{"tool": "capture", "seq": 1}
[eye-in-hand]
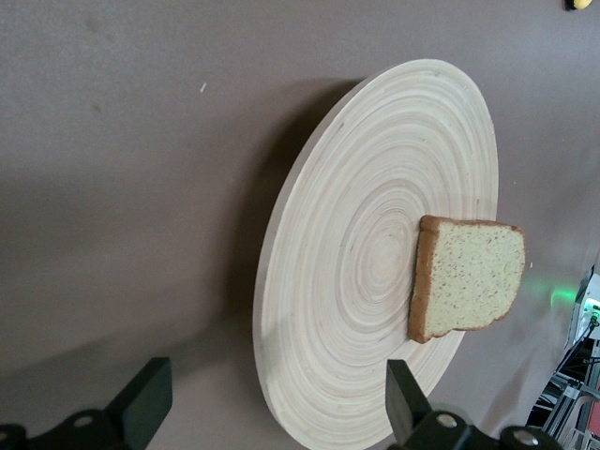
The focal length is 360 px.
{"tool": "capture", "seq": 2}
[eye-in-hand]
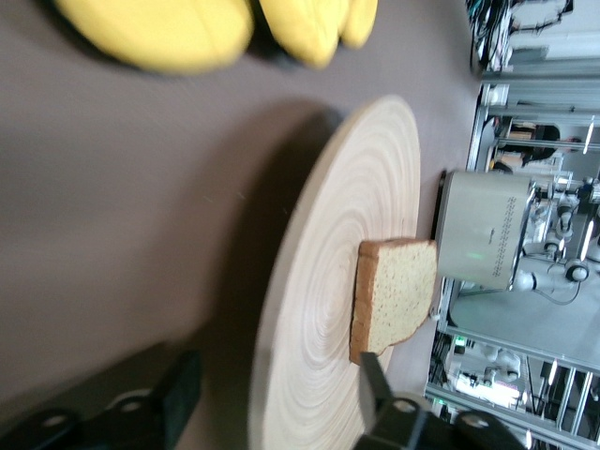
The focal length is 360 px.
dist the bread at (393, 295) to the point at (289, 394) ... 15.7 centimeters
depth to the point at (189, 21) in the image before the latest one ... 16.6 centimeters
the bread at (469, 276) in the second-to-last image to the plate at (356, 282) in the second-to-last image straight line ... 13.1 centimeters
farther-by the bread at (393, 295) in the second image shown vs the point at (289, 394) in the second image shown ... 12.5 centimeters
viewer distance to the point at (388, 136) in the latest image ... 26.7 centimeters
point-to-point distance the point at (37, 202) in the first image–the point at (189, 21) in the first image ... 10.3 centimeters
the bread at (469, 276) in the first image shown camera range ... 34.1 centimeters
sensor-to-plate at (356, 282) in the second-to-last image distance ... 27.9 centimeters
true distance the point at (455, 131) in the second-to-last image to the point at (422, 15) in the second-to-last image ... 9.5 centimeters
